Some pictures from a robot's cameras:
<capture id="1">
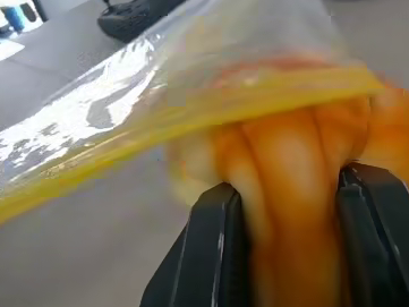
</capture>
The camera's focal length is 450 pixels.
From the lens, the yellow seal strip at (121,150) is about 96 millimetres away.
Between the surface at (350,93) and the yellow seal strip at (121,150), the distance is 49 millimetres.
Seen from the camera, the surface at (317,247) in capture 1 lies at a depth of 73 millimetres.
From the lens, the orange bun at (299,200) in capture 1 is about 75 millimetres away.
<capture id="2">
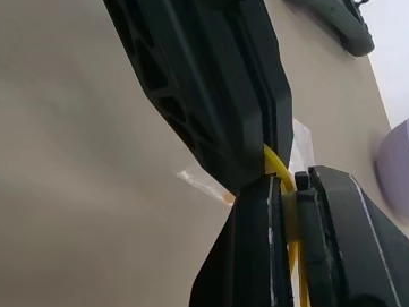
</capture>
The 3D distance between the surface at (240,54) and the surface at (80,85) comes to 92 millimetres.
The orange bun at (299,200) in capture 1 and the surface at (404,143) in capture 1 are 37 millimetres apart.
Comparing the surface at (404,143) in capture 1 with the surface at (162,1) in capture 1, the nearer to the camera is the surface at (404,143) in capture 1.
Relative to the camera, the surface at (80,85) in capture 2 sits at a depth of 179 millimetres.
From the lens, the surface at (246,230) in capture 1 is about 78 millimetres away.
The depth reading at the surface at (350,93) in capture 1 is 90 millimetres.
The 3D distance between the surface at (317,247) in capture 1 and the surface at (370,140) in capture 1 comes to 32 millimetres.
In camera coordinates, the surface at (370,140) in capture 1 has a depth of 94 millimetres.
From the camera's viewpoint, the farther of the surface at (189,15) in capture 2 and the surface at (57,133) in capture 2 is the surface at (57,133) in capture 2.
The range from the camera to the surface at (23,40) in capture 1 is 686 millimetres.
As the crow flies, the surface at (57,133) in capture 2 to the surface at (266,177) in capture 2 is 99 millimetres.
